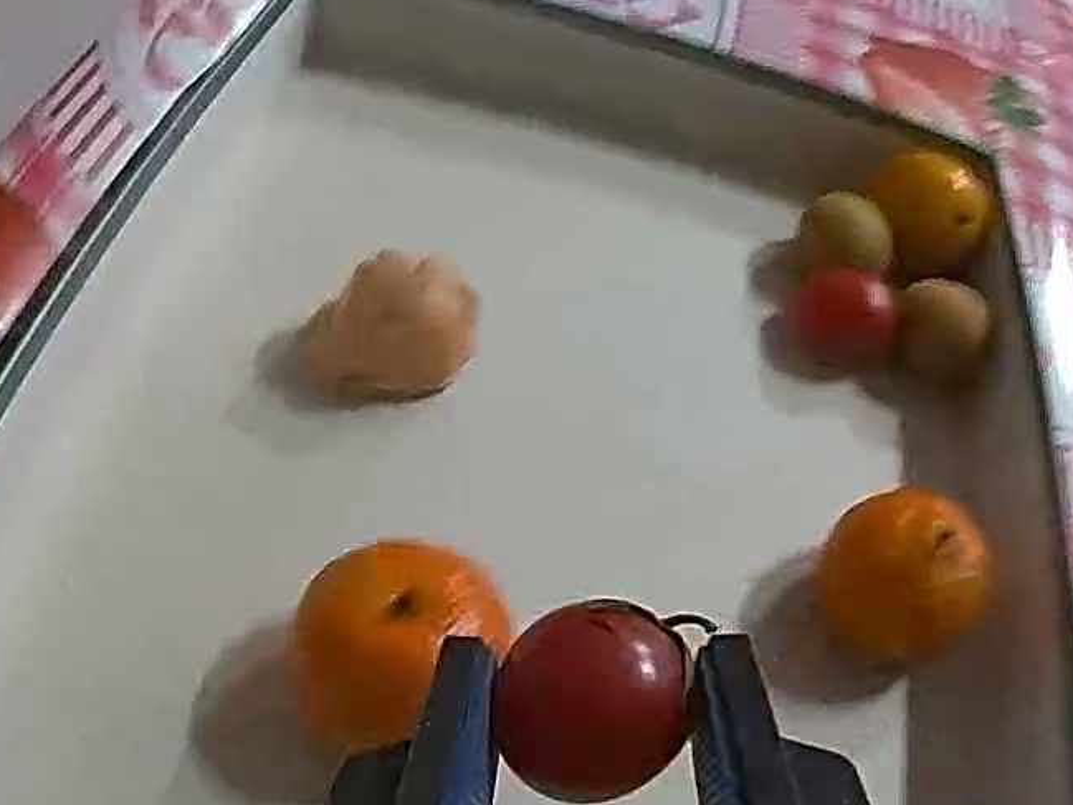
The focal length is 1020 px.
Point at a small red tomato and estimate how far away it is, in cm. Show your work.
Location: (848, 319)
Edge pixels: (792, 317), (896, 317)
Size in the image = 896 − 792 = 104 px
True size ≈ 2.6 cm
Distance = focal length × true size / size in the image = 1020 × 2.6 / 104 = 25.5 cm
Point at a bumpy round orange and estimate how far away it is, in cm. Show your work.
Location: (931, 199)
Edge pixels: (908, 150), (960, 269)
Size in the image = √((960 − 908)² + (269 − 150)²) = 130 px
True size ≈ 3.6 cm
Distance = focal length × true size / size in the image = 1020 × 3.6 / 130 = 28.2 cm
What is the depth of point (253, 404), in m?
0.21
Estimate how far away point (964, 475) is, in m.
0.24
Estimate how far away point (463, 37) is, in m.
0.27
